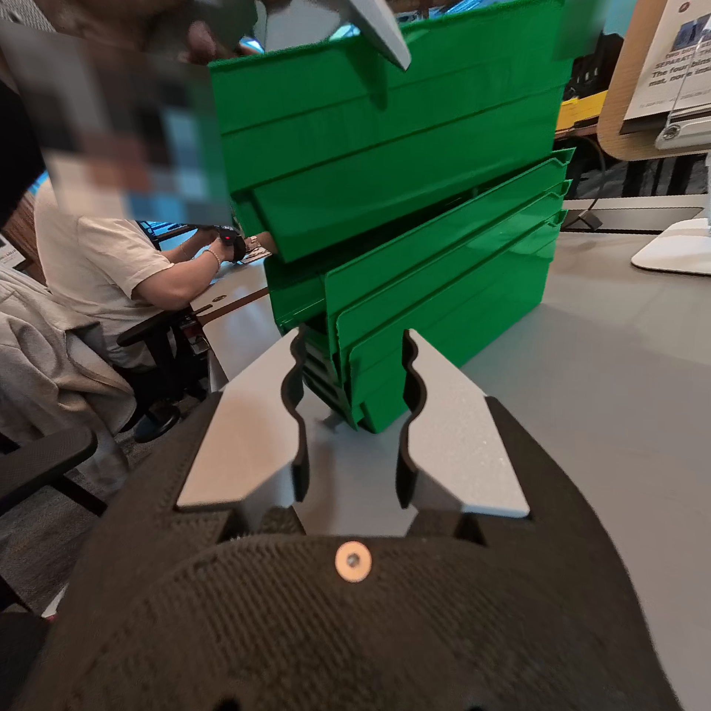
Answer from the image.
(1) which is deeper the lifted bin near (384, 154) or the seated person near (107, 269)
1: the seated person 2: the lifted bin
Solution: 1: the seated person
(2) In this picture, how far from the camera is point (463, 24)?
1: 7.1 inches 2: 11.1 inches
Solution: 1: 7.1 inches
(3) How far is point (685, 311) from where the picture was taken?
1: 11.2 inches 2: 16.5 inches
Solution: 1: 11.2 inches
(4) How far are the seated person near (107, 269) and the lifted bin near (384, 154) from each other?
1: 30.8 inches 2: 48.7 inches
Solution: 1: 30.8 inches
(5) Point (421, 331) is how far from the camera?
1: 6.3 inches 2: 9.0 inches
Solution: 2: 9.0 inches
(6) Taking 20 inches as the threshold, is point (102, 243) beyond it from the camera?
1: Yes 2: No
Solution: 1: Yes
